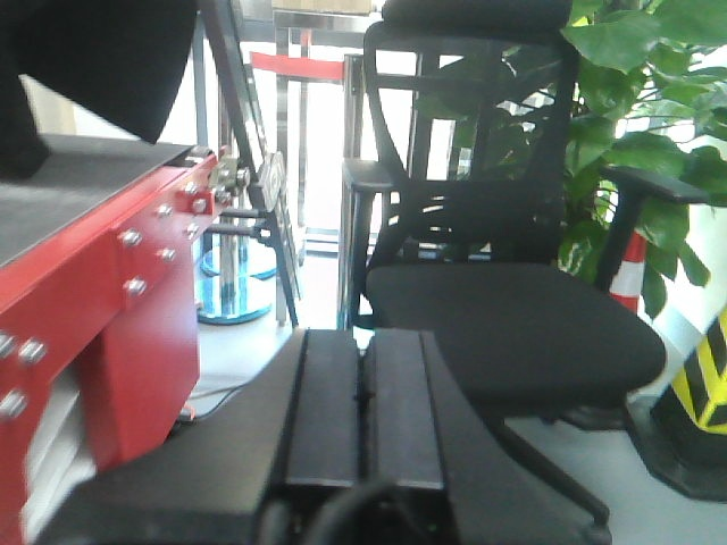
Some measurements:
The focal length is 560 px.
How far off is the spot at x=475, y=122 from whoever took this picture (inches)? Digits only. 51.5
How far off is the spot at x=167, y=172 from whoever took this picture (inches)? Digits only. 28.2
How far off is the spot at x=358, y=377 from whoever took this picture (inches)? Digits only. 3.9
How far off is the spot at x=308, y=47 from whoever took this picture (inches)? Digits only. 60.6
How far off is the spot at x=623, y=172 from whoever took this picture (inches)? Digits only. 43.5
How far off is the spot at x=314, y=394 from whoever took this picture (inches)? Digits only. 3.7
